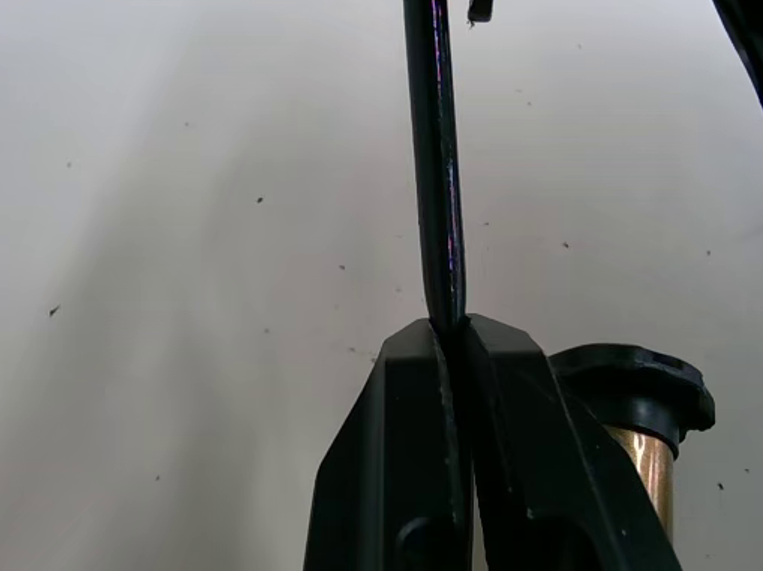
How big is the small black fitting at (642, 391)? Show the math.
Real size ≈ 4.0 cm
Endpoints: (556, 353), (712, 423)
Size in pixels = sqrt((712 - 556)^2 + (423 - 353)^2) = 171 px
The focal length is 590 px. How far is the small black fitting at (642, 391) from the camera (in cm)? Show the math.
Depth = focal length * real size / size in pixels = 590 * 4.0 / 171 = 13.8 cm
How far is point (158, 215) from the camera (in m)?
0.22
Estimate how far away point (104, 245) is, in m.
0.21
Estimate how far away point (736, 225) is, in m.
0.22
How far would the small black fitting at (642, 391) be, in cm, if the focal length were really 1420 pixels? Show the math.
Depth = focal length * real size / size in pixels = 1420 * 4.0 / 171 = 33.2 cm
